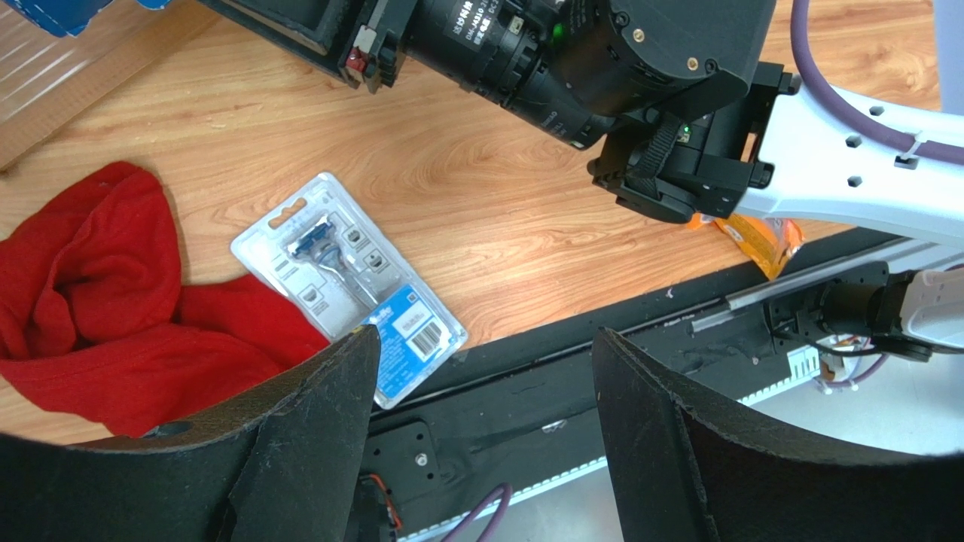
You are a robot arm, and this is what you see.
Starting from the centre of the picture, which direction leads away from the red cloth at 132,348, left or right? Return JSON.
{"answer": "right"}
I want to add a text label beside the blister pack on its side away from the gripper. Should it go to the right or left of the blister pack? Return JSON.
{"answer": "left"}
